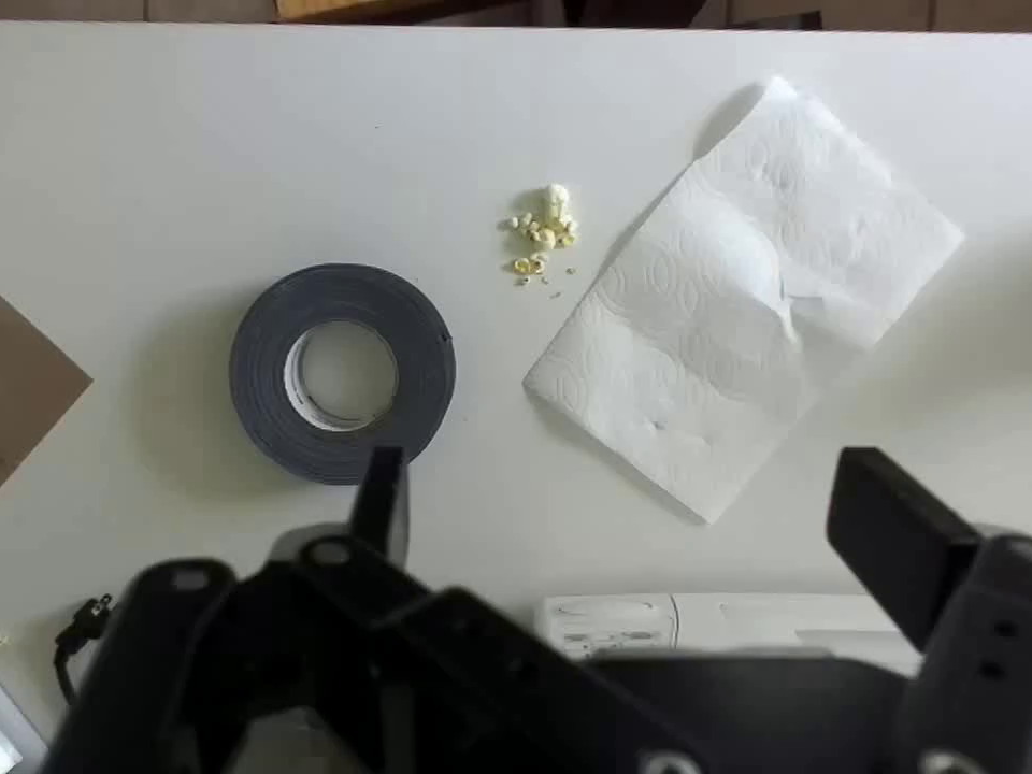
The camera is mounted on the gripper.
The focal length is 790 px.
Prompt: To slide the paper towel at pixel (784, 254) toward the centre of the photo, which side of it should I push, left or right?
Response: Right.

Prompt: Which half of the frame is the worse place to drop a tool that must not touch the paper towel at pixel (784, 254), right or left?
Response: Right.

